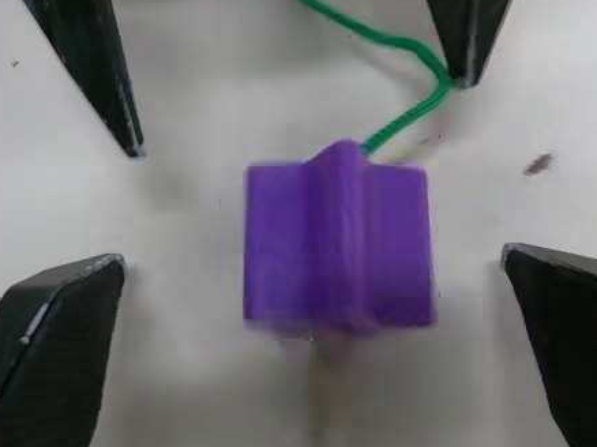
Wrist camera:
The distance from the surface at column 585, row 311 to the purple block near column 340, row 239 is 4 cm.
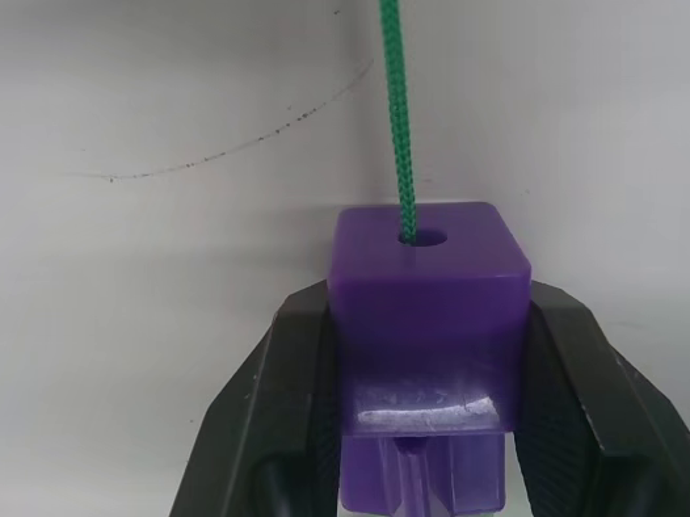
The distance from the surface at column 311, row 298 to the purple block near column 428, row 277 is 2 cm.
